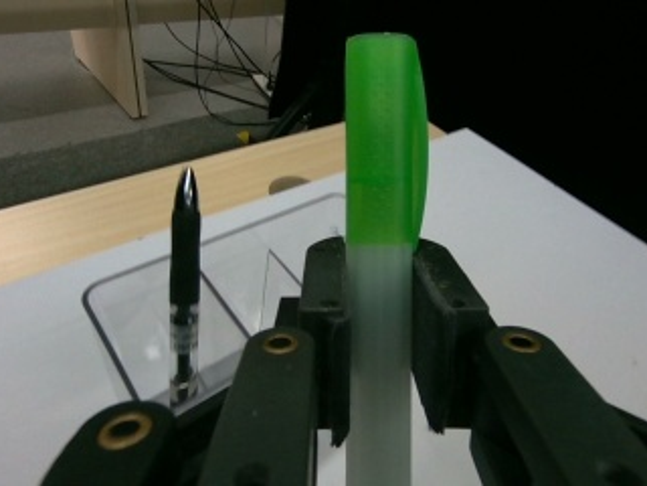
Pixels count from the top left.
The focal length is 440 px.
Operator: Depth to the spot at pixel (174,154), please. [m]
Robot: about 1.53 meters
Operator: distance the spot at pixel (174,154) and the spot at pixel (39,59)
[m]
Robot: about 0.88 meters
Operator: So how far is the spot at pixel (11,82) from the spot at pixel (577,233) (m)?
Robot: about 2.02 meters
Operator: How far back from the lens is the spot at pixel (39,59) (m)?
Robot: about 1.86 meters
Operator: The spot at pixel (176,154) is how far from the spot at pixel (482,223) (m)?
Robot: about 1.34 meters
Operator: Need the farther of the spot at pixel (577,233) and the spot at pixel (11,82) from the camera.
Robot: the spot at pixel (11,82)
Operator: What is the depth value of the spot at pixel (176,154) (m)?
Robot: about 1.54 meters
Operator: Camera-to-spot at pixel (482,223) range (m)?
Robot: about 0.40 meters
